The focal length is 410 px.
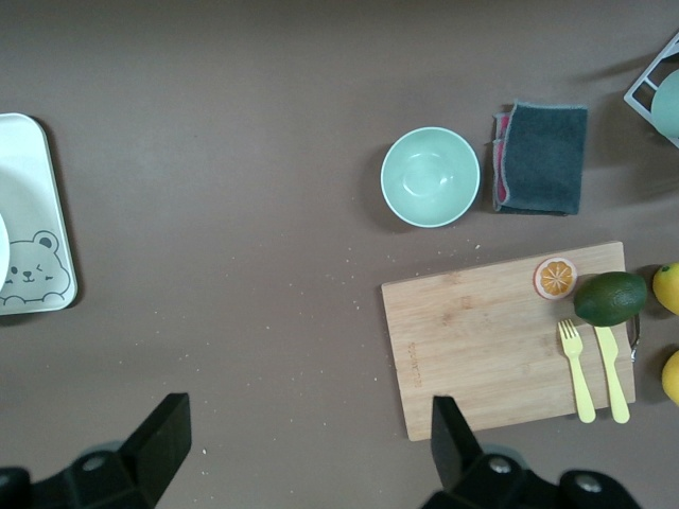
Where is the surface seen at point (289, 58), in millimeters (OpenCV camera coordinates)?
(-69, -256, 529)

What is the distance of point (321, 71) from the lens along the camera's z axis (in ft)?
1.74

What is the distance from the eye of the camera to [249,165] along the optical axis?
0.55 metres

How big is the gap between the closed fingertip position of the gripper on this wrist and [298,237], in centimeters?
41.3

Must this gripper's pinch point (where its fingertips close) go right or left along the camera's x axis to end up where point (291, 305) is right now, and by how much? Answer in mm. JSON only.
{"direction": "left", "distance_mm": 61}

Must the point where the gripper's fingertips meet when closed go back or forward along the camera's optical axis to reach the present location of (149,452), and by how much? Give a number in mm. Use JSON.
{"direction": "back", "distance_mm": 47}

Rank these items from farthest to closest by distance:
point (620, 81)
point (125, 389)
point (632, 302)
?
point (125, 389)
point (620, 81)
point (632, 302)

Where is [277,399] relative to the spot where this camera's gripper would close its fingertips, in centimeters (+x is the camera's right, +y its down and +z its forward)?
(-8.5, 15.1, 44.0)

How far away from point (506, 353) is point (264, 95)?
48.1 cm

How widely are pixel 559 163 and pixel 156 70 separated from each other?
1.770 feet

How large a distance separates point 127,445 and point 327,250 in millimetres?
459

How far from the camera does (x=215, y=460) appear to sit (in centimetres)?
62.1

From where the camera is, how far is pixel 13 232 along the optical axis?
1.850 ft

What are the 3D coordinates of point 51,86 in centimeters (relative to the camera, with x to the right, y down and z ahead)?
(-38.4, -22.5, 53.7)

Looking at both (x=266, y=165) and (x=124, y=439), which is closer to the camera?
(x=266, y=165)

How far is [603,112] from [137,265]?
664mm

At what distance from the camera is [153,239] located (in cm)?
56.8

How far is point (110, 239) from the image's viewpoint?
0.57 metres

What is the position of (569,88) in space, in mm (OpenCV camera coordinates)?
(296, -219, 530)

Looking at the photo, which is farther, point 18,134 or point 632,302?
point 18,134

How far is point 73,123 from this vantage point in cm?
54.4

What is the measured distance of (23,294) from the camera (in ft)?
1.90

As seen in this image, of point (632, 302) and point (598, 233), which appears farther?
point (598, 233)

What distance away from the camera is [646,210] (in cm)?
55.3

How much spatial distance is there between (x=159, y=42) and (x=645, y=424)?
868mm

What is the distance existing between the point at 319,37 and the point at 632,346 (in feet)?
1.98

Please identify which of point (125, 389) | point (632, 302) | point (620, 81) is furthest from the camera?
point (125, 389)
